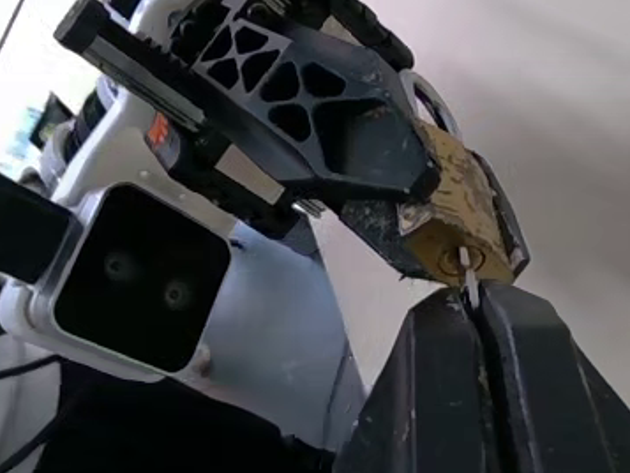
The camera's distance to the key at (466, 285) comes out to 9.4 cm.
Of the spot at pixel (546, 401) and the spot at pixel (620, 78), the lower depth value goes to the spot at pixel (546, 401).
The spot at pixel (212, 43) lies at roughly 15.0 cm from the camera.
